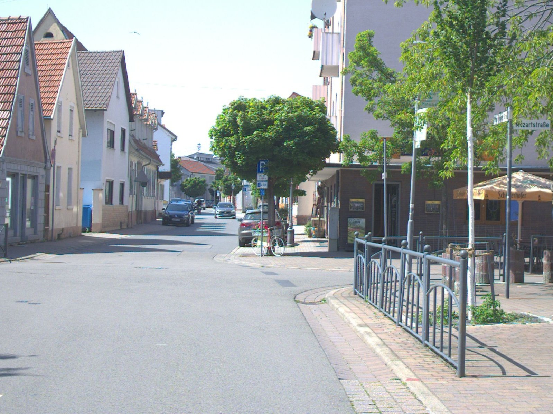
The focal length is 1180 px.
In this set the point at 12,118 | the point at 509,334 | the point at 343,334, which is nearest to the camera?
the point at 509,334

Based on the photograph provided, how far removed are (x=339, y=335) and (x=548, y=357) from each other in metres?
3.46

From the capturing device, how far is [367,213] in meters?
39.4

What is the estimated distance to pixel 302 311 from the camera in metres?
17.2

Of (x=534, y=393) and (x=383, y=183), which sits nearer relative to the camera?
(x=534, y=393)

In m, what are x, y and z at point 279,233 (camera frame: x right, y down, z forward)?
(0.08, 0.81, 37.34)

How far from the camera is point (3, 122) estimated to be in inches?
1471

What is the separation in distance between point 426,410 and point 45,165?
34.4 meters

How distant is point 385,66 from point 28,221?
43.9ft

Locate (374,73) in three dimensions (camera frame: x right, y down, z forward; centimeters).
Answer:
(283, -385, 3431)

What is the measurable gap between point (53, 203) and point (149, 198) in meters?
32.1

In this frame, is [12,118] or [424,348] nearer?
[424,348]

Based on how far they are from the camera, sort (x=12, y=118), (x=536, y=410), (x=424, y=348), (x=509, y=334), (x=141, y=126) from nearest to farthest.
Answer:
(x=536, y=410), (x=424, y=348), (x=509, y=334), (x=12, y=118), (x=141, y=126)

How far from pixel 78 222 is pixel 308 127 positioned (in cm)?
1484

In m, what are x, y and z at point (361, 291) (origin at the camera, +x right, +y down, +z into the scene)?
(1.52, 1.49, 21.13)

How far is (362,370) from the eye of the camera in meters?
10.8

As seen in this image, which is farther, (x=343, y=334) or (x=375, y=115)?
(x=375, y=115)

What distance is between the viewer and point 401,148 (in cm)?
3289

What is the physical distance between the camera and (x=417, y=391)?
366 inches

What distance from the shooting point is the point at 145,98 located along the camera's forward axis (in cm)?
6785

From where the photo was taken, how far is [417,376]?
1006 cm

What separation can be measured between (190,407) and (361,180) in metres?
31.2

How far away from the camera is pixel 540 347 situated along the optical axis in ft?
38.8
